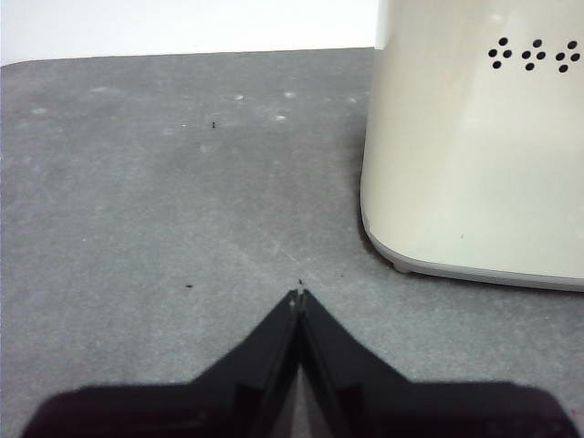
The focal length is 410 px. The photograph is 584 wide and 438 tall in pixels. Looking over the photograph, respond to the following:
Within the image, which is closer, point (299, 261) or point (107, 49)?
point (299, 261)

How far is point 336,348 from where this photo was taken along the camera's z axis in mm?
92

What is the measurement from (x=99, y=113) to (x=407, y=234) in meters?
0.409

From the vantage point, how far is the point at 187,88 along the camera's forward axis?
1.816 ft

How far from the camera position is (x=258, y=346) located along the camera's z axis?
93mm

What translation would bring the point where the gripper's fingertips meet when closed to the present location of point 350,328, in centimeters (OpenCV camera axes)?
(3.0, 3.7, 11.0)

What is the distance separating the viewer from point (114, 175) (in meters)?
0.381

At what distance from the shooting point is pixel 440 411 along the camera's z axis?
0.052 m

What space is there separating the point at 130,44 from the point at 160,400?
2.381 feet

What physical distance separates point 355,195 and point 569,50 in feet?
0.654

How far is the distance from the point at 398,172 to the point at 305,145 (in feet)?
0.674

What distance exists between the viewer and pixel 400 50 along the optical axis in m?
0.198

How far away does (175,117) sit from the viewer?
18.96 inches

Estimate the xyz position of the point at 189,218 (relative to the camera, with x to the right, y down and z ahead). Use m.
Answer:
(-0.087, -0.001, 0.328)

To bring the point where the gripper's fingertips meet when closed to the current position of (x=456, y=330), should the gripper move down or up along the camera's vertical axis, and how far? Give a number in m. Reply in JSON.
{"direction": "down", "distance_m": 0.037}

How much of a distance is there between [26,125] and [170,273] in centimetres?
32.2

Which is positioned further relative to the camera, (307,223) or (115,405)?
(307,223)

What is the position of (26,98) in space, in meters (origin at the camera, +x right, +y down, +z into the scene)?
(-0.349, -0.156, 0.534)

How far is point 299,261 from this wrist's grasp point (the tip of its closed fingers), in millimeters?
156

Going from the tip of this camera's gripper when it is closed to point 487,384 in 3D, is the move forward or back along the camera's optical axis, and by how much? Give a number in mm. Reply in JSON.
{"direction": "back", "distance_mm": 76}

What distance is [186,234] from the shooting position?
0.313 m

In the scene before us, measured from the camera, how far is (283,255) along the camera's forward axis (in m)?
0.293

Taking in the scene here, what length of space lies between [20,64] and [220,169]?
0.486 m

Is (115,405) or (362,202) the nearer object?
(115,405)

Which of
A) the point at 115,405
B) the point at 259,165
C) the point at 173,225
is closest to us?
the point at 115,405

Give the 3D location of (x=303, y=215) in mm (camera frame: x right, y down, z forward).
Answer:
(4, -3, 330)

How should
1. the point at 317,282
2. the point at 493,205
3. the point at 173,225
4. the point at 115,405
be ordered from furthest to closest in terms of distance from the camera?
the point at 173,225 > the point at 317,282 > the point at 493,205 > the point at 115,405
